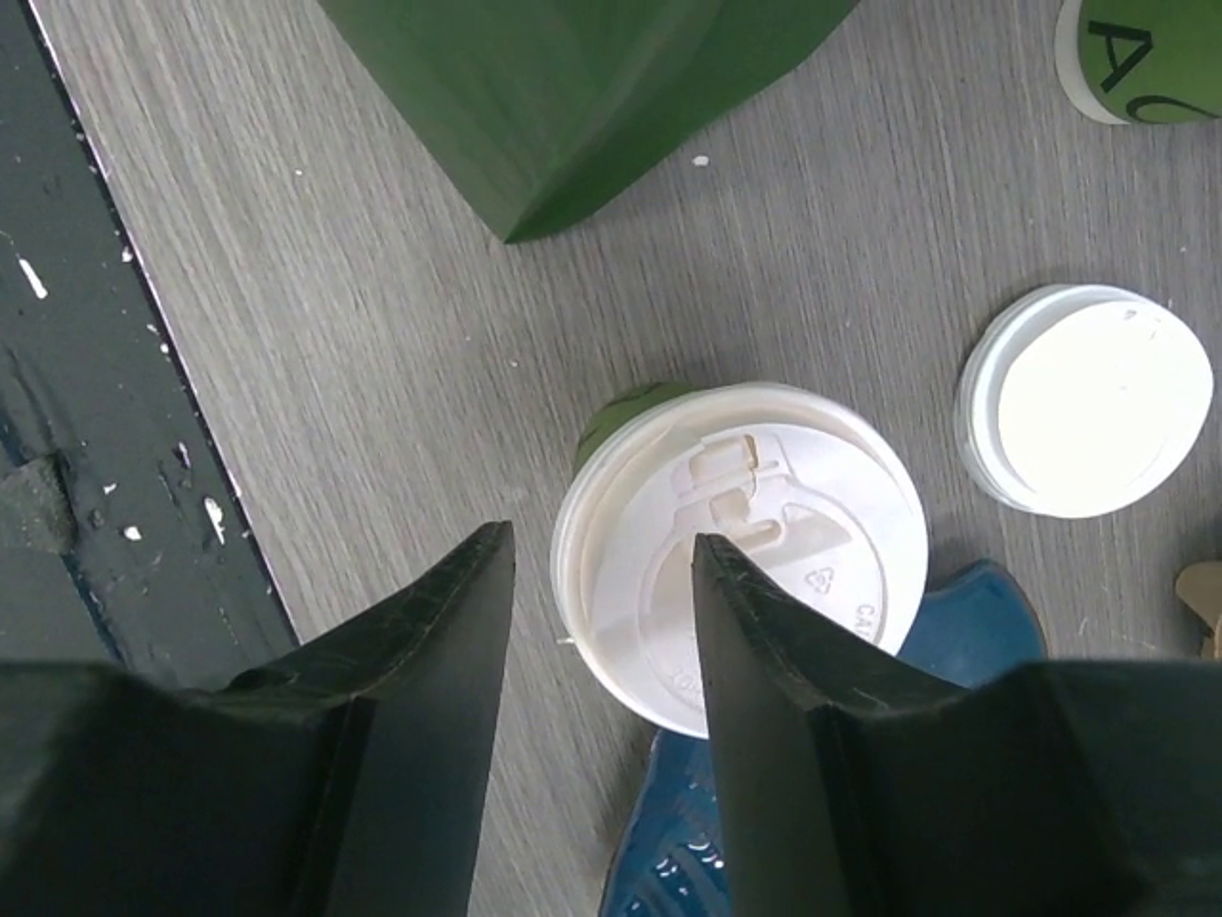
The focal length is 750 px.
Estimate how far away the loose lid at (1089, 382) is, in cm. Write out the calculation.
Physical size ~ 8.7 cm
Endpoints: (1033, 513), (1128, 291)
Size in the image = sqrt((1128 - 1033)**2 + (513 - 291)**2) = 241 px
Distance = focal length * physical size / size in the image = 750 * 8.7 / 241 = 27.1 cm
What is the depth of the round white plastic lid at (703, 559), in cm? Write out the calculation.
Physical size ~ 8.8 cm
Endpoints: (563, 623), (906, 468)
Size in the image = sqrt((906 - 563)**2 + (623 - 468)**2) = 376 px
Distance = focal length * physical size / size in the image = 750 * 8.8 / 376 = 17.6 cm
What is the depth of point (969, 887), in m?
0.04
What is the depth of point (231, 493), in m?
0.26
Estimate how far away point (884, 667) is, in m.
0.08
